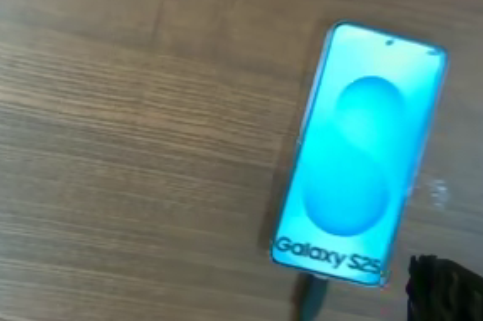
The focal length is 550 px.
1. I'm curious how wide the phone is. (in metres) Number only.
0.071
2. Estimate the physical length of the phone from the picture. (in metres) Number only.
0.145
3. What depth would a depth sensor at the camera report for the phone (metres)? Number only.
0.314
